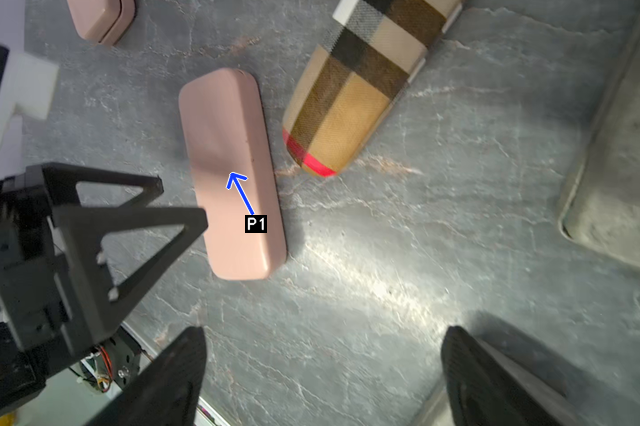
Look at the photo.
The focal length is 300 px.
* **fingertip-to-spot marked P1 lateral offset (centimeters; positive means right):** -7.1
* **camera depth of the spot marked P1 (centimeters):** 24.1
